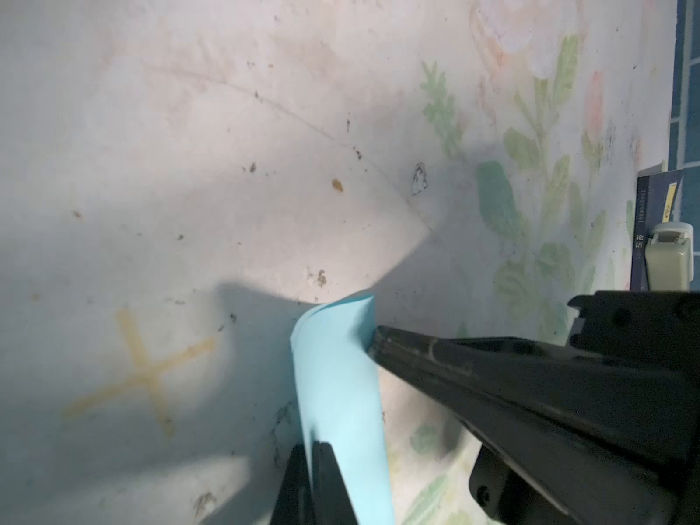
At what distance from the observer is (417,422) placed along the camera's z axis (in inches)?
5.22

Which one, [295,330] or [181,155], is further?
[295,330]

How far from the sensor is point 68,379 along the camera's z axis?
5.3 centimetres

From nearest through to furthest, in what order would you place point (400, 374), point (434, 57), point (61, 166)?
1. point (61, 166)
2. point (400, 374)
3. point (434, 57)

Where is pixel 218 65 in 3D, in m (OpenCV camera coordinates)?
(-0.033, -0.045, 0.072)

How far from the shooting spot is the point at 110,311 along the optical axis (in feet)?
0.190

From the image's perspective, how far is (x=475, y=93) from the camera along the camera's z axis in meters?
0.148

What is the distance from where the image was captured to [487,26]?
0.498 feet

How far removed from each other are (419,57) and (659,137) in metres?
0.443

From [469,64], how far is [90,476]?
189mm

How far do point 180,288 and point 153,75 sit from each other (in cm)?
4.5

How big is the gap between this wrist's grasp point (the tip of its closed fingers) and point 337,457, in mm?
15

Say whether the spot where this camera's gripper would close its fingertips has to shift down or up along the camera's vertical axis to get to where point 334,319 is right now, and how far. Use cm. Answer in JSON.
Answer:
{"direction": "up", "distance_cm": 3.8}

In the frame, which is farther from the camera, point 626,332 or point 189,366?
point 626,332

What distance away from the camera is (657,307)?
0.379ft

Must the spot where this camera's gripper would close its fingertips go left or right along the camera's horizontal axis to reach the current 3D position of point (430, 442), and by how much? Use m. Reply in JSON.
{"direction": "right", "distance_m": 0.049}

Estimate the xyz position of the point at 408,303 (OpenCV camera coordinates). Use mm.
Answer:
(23, 17, 124)

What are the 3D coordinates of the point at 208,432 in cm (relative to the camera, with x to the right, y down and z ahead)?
(-3.8, 4.3, 7.2)

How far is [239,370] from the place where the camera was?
0.255 feet

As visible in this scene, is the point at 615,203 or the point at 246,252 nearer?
the point at 246,252

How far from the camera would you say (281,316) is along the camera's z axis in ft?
0.282

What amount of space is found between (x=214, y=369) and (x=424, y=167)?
0.105 metres

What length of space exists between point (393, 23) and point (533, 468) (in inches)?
5.45

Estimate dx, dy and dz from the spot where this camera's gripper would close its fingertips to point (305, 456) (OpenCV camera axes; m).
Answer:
(-0.001, -0.003, -0.009)

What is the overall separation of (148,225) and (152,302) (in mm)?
17

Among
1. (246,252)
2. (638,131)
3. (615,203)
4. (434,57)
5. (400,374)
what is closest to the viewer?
(246,252)

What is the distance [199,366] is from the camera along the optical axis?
70 mm
